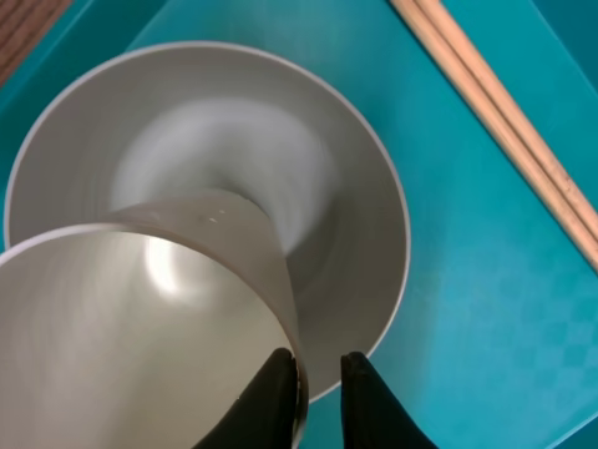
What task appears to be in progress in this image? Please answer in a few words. Handling a cup over a bowl
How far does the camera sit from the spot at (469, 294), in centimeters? 17.9 centimetres
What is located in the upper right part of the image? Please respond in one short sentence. A pair of light brown wooden sticks, resembling chopsticks, is located there.
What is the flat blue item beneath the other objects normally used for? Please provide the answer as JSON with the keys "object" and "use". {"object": "tray", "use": "holding and carrying items"}
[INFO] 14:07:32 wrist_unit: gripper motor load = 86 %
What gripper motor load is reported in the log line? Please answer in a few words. 86 %
